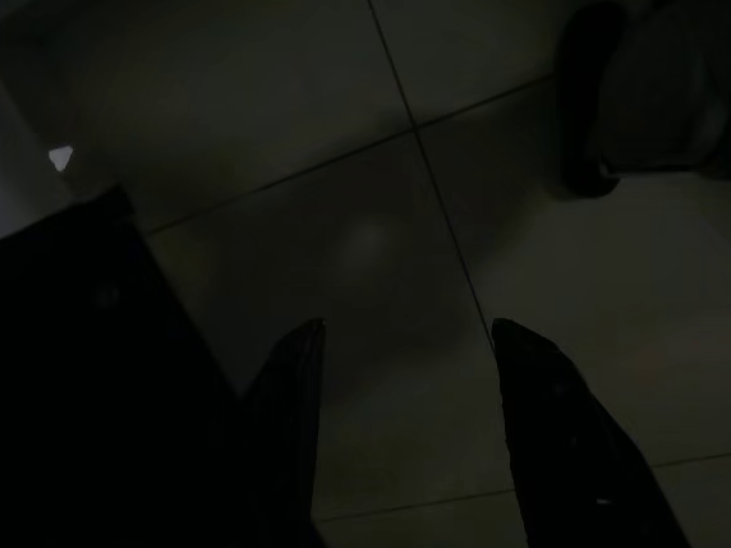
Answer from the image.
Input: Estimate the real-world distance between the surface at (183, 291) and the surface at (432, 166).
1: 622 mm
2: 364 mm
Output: 2
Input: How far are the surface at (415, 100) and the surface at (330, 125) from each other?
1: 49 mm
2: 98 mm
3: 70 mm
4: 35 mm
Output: 2
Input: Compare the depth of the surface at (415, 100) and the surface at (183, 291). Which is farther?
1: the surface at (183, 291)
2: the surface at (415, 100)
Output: 1
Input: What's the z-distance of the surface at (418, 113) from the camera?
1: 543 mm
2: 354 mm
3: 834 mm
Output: 1
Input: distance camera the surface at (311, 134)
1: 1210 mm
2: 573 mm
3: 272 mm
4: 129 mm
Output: 2
